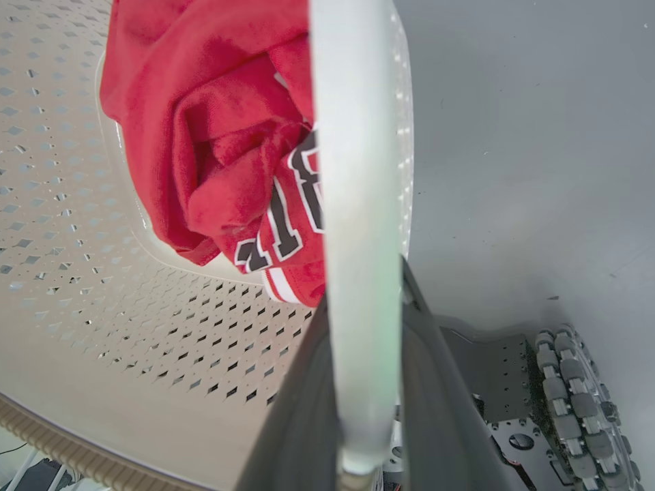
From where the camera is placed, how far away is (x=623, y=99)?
12.05 inches

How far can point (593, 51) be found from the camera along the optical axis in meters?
0.31

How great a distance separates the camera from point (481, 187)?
1.327ft

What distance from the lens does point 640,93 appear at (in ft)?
0.98

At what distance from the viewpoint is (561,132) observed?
0.34 meters

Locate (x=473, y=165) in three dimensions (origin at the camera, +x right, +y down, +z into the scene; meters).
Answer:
(0.179, -0.099, 0.399)

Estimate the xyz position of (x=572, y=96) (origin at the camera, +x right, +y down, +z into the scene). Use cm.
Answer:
(26.0, -16.0, 32.8)

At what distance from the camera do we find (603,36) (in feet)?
0.98

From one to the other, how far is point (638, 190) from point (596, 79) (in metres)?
0.13

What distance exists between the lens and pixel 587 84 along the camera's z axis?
31.7 centimetres

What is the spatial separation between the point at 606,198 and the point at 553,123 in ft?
0.35

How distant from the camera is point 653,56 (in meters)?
0.29

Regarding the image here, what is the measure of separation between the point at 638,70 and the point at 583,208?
148mm

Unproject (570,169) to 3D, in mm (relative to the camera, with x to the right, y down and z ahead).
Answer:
(275, -87, 352)

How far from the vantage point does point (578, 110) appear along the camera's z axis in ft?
1.08
